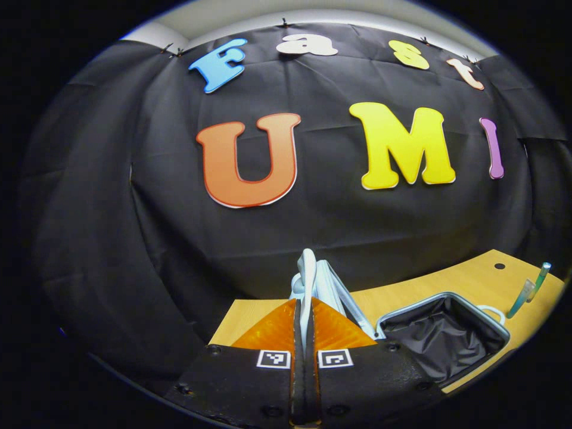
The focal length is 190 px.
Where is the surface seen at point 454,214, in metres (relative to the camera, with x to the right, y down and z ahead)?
(0.541, -0.003, 0.440)

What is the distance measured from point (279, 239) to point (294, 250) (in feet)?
0.18

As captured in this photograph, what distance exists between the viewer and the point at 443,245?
46.2 cm

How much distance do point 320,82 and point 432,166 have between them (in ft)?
1.47

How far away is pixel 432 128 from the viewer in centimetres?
41.5

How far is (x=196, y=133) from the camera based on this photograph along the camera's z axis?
506mm

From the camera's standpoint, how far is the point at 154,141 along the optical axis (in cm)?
50.0

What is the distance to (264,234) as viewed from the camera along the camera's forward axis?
20.25 inches

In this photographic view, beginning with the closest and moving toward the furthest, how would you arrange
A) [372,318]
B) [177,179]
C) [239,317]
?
1. [372,318]
2. [239,317]
3. [177,179]

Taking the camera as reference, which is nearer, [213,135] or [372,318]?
[372,318]

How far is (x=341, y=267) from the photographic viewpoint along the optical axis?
1.663 ft

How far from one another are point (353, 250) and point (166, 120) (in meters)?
0.79

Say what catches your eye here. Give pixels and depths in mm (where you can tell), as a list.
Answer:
- bottle (541, 276)
- suitcase (441, 336): 207 mm

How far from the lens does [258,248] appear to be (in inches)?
20.50

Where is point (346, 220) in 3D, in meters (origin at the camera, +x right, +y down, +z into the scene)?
(0.160, 0.019, 0.486)

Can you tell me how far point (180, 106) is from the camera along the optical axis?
0.50m

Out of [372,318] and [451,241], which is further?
[451,241]

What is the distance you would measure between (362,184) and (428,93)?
502 mm
